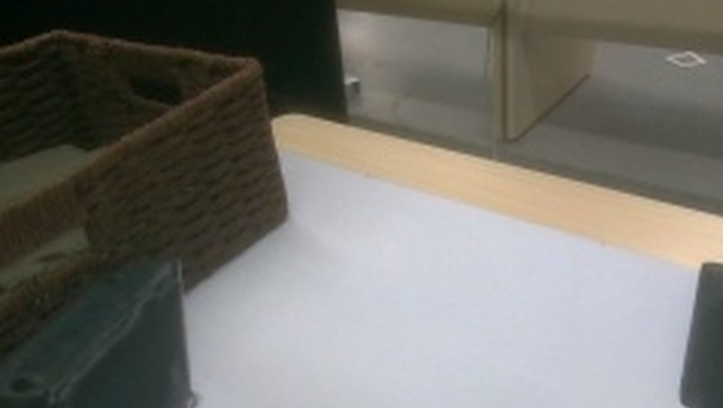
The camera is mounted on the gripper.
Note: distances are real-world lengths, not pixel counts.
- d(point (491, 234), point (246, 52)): 126.1 centimetres
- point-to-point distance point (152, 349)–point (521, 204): 47.3 centimetres
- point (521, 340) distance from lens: 37.0 centimetres
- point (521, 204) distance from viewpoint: 52.1 centimetres
